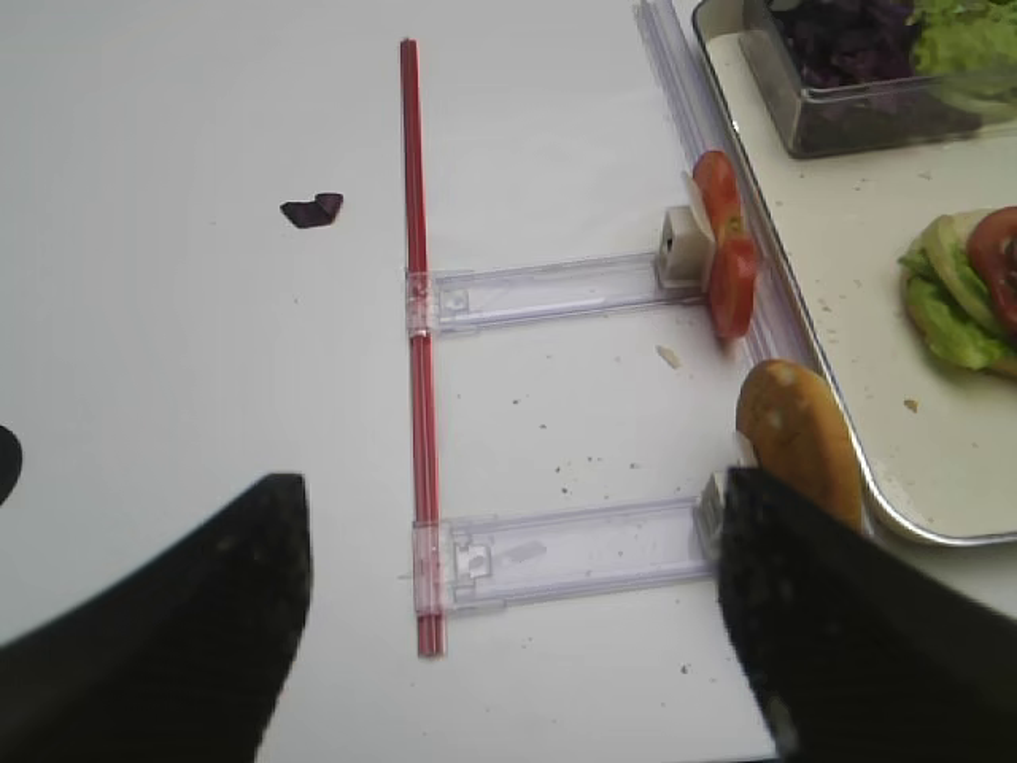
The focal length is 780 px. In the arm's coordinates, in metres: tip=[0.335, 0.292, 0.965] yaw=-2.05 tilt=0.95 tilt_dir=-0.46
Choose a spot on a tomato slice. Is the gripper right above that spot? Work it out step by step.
Tomato slice: at (733, 277)
Spot straight below the gripper: (530, 723)
Gap right in the picture ~ 0.094 m
Gap up in the picture ~ 0.170 m
Picture right, in the arm's axes = (cos(yaw), sin(yaw)) = (cos(-2.05), sin(-2.05)) = (-0.461, -0.887)
Picture up, in the arm's axes = (-sin(yaw), cos(yaw)) = (0.887, -0.461)
Move = gap right * picture right + gap up * picture up = 0.094 * (-0.461, -0.887) + 0.170 * (0.887, -0.461) = (0.107, -0.162) m
Goal = tip + move = (0.335, 0.292) + (0.107, -0.162) = (0.442, 0.130) m
Length of the move = sqrt(0.107**2 + (-0.162)**2) = 0.194 m
Lined up (within 0.02 m)? 0.194 >= 0.02, so no
